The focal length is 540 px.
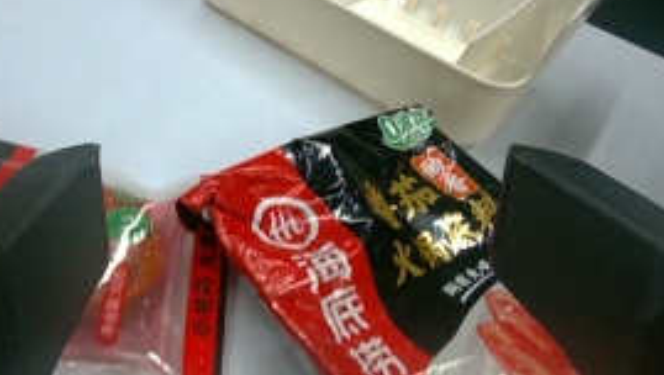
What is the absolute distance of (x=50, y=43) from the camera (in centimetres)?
29.5

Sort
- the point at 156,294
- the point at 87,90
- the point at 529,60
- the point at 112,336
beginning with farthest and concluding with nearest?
the point at 529,60 > the point at 87,90 > the point at 156,294 > the point at 112,336

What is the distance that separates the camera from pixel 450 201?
254mm

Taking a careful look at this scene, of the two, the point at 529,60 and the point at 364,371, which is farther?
the point at 529,60

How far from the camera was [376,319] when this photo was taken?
199 mm

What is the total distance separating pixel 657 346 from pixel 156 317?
0.515 ft

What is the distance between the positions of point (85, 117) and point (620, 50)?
0.424 m

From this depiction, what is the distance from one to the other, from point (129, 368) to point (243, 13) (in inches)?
9.59

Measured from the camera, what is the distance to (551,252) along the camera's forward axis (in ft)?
0.299

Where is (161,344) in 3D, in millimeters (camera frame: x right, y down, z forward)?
(-61, 56, 184)

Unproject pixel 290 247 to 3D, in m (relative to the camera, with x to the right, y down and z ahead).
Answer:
(-0.016, 0.023, 0.202)

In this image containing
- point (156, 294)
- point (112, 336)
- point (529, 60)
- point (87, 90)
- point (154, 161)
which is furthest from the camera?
point (529, 60)

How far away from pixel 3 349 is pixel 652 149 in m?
0.401

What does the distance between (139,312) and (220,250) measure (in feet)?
0.136

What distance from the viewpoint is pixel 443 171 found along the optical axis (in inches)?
10.52

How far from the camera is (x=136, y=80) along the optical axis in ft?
0.957

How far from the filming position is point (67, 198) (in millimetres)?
81

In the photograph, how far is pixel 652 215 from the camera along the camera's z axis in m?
0.082

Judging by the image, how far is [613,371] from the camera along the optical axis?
8.2 centimetres

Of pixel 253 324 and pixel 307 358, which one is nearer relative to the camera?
pixel 307 358

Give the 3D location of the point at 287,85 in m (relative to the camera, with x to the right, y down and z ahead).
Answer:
(-0.028, -0.062, 0.325)

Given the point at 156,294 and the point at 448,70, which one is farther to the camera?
the point at 448,70

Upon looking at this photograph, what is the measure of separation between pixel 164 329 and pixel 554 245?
0.466 feet
